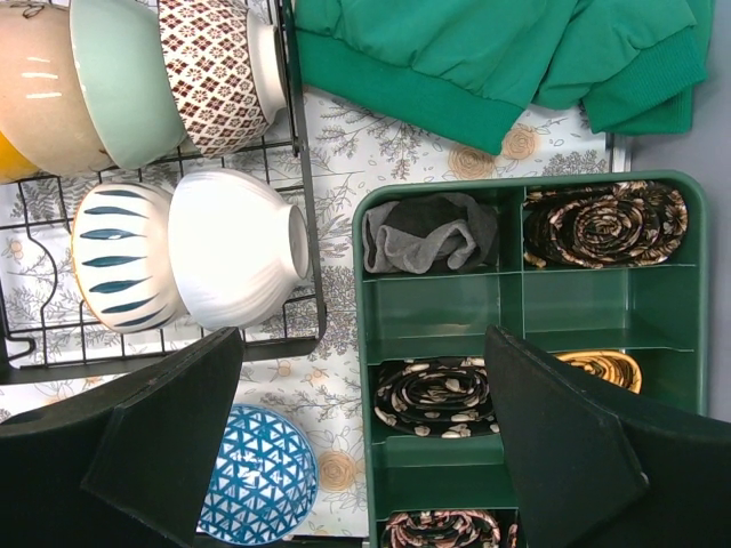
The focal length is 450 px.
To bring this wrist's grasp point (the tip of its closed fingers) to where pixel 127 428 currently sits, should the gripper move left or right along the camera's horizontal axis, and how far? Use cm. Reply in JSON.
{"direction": "left", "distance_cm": 4.1}

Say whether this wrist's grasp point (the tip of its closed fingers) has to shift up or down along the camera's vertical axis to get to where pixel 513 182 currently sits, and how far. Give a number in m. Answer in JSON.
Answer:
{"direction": "up", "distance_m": 0.083}

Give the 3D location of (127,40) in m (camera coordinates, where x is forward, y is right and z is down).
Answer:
(0.273, -0.147, -0.147)

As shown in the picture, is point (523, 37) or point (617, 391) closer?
point (617, 391)

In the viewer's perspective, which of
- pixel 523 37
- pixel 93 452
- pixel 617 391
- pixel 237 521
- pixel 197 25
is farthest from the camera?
pixel 237 521

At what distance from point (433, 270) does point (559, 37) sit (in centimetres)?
19.7

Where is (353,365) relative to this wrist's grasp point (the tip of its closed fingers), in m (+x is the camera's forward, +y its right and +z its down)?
(0.250, -0.010, 0.058)

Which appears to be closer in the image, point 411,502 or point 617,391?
point 617,391

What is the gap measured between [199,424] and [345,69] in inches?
12.17

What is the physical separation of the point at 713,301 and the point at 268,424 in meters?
0.33

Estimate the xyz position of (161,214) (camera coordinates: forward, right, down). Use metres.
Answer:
(0.301, -0.138, -0.044)

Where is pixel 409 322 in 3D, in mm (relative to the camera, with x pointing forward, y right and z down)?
(391, 38, 38)

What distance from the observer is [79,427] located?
6.8cm

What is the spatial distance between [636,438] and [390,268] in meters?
0.27

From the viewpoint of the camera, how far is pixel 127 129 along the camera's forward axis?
287mm

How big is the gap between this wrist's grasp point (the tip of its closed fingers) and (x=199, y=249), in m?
0.16

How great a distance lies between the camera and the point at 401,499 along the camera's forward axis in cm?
35.3

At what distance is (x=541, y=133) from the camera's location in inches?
14.69

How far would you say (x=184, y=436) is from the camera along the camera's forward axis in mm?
103

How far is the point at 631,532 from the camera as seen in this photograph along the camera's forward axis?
0.07 m

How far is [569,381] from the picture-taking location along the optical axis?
0.09 m

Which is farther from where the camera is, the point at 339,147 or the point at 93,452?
the point at 339,147

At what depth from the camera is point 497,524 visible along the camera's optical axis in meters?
0.34

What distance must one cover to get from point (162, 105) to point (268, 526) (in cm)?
32.5

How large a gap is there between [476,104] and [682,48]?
134 millimetres

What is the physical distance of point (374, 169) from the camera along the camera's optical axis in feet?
1.25

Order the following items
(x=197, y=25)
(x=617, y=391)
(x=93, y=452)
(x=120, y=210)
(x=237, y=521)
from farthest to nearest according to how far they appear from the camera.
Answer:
1. (x=237, y=521)
2. (x=120, y=210)
3. (x=197, y=25)
4. (x=617, y=391)
5. (x=93, y=452)
